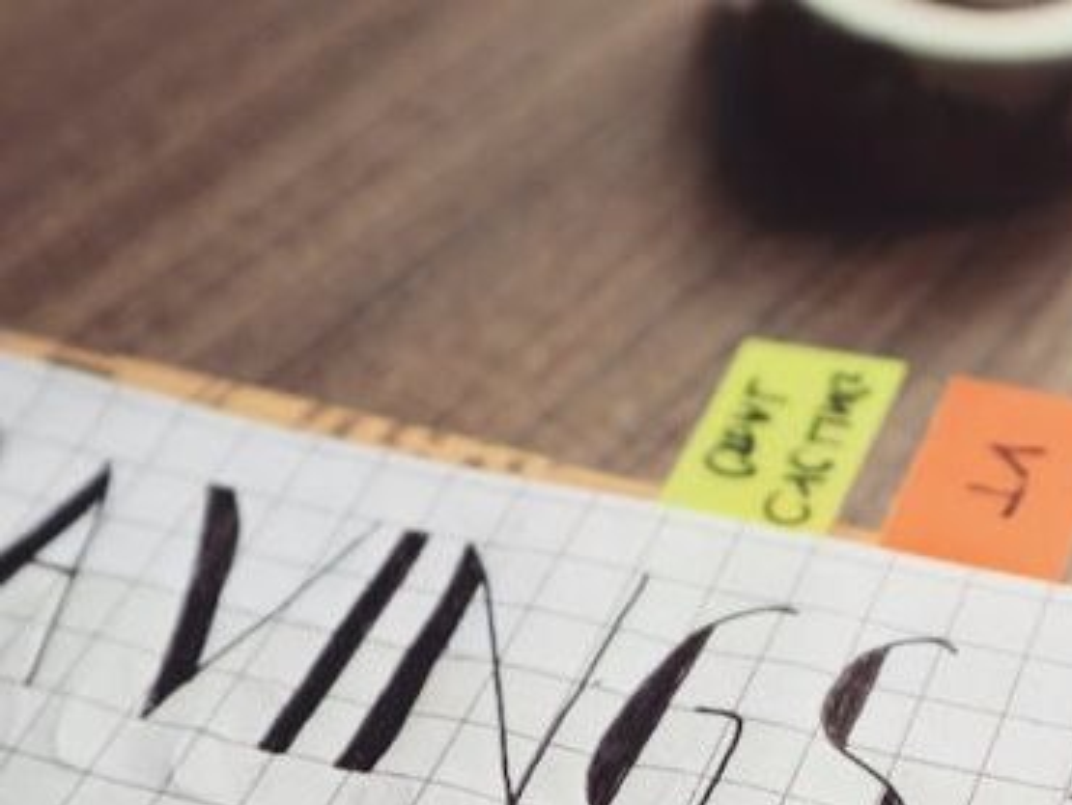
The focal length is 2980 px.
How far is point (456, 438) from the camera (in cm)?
18.2
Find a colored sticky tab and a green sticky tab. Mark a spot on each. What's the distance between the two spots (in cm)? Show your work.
Colored sticky tab: at (1003, 479), depth: about 17.7 cm
Green sticky tab: at (786, 435), depth: about 18.1 cm
Gap in the image plane: about 1.3 cm
Depth gap = 18.1 - 17.7 = 0.4 cm
Total distance = sqrt(gap in the image plane^2 + depth gap^2) = sqrt(1.3^2 + 0.4^2) = 1.4 cm
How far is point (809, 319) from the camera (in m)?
0.189
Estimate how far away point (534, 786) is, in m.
0.161
